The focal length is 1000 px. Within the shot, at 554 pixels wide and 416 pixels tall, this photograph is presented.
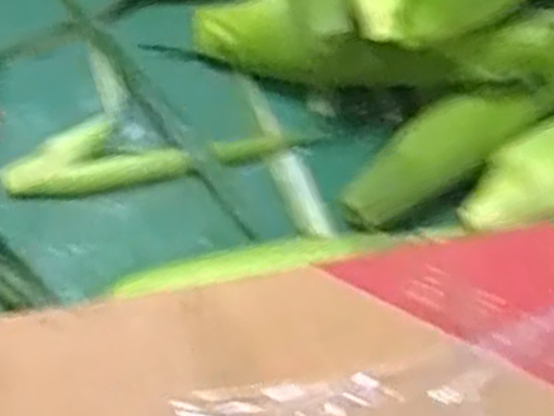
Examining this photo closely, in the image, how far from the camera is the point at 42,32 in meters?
0.675

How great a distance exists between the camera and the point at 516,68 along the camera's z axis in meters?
0.599

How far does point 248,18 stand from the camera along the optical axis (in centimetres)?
65.5

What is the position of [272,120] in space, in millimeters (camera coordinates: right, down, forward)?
(-3, -58, 656)

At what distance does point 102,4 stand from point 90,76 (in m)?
0.055

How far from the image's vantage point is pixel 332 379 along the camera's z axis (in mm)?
404

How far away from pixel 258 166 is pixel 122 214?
9.4cm

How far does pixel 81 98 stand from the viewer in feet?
2.171

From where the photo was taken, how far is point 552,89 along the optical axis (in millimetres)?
634

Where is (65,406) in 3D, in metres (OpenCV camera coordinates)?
(-0.084, 0.078, 0.396)

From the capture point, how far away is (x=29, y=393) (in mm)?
396

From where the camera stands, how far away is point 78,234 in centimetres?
64.1

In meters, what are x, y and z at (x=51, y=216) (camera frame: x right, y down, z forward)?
(-0.145, 0.006, 0.640)

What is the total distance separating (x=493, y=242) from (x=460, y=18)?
0.614 ft

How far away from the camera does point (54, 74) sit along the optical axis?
0.667 metres
